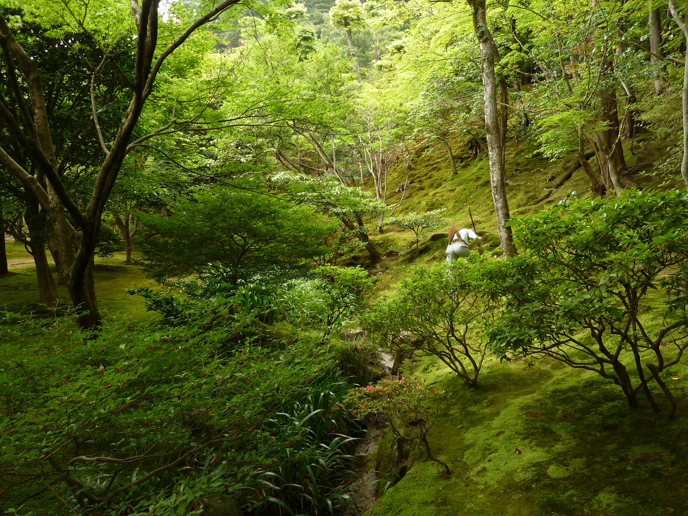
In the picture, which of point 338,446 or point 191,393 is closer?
point 191,393

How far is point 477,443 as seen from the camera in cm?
313

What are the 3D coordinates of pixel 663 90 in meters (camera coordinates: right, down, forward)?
(8.16, -4.29, 8.98)

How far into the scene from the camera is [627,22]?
9086mm

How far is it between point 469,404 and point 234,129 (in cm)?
547

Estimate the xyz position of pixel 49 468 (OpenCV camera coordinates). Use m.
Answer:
(-1.93, 1.38, 2.31)

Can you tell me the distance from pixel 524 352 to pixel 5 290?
502 inches

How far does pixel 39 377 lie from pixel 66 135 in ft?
22.0

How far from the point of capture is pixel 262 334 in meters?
3.33

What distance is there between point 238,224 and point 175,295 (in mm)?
1716

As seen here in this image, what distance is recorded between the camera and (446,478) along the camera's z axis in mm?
2834

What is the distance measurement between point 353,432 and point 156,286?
9.01 metres

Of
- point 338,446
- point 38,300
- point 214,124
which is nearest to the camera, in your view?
point 338,446

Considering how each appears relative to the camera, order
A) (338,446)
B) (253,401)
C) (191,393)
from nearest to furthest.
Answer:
(191,393)
(253,401)
(338,446)

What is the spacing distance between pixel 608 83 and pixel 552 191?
3.96 meters

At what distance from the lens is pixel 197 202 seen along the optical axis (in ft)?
25.5

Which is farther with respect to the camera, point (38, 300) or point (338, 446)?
point (38, 300)

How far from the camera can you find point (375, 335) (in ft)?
15.2

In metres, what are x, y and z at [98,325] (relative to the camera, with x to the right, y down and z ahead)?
(-2.64, 0.72, 3.77)

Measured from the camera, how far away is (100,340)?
7.38 feet

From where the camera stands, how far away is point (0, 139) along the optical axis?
5289 millimetres

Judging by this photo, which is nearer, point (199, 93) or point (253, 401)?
point (253, 401)

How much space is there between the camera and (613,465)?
2350 mm
